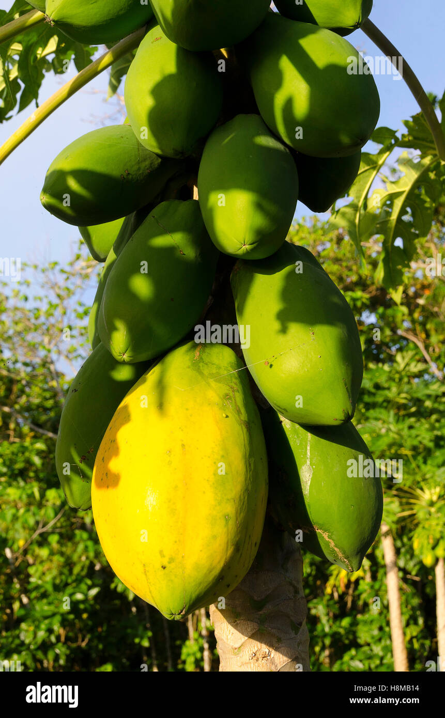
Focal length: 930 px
### How wide is the green unripe papaya located at [298, 337] where the fingers would close on it?
(A) 4 inches
(B) 1 inch
(C) 3 inches
(D) 2 inches
(A) 4 inches

### Width of the papaya fruit located at [182, 482] greater than 14 inches?
(A) Yes
(B) No
(B) No

### what's the real distance the green unripe papaya located at [298, 337] to the papaya fruit located at [182, 482]
(A) 7 inches
(B) 2 inches
(C) 4 inches
(D) 12 inches
(A) 7 inches

### Longest visible extent of the papaya fruit located at [182, 482]?
(A) 18 inches
(B) 10 inches
(C) 33 inches
(B) 10 inches

